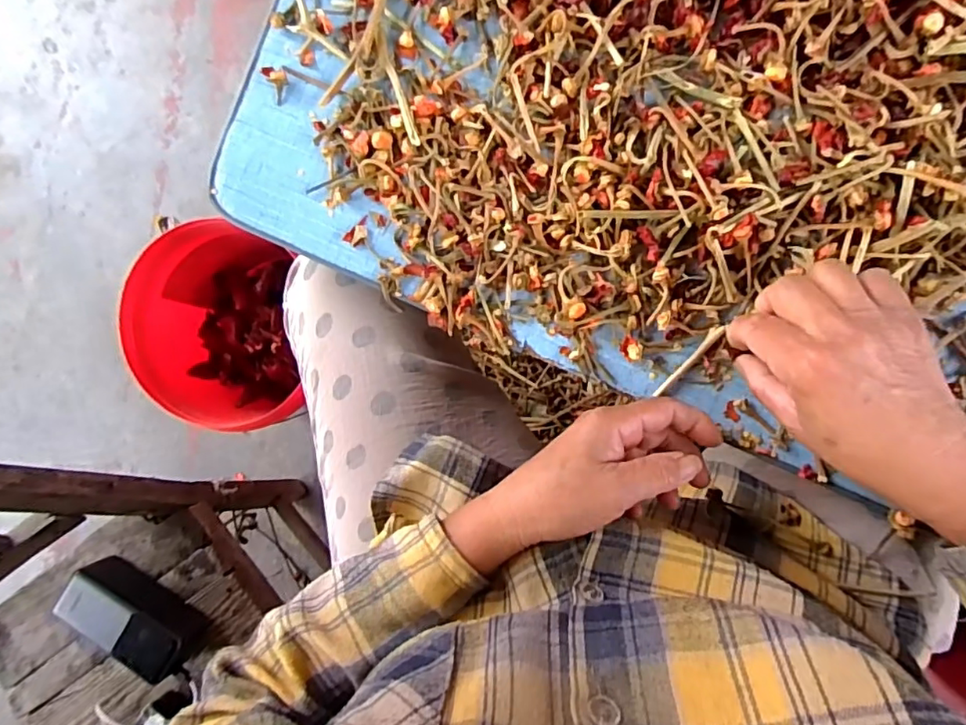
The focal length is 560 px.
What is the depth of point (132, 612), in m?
0.525
